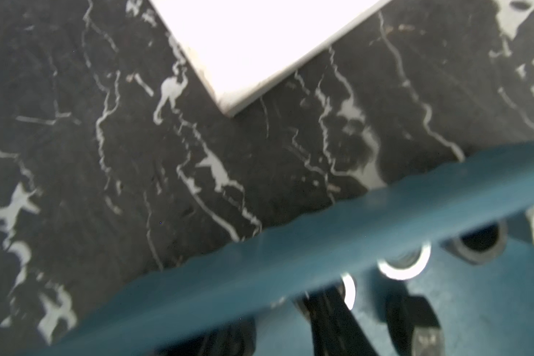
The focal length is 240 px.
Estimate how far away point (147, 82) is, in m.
0.110
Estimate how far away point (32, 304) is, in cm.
10.6
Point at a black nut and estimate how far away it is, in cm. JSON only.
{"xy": [416, 330], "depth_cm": 8.6}
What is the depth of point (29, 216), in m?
0.107
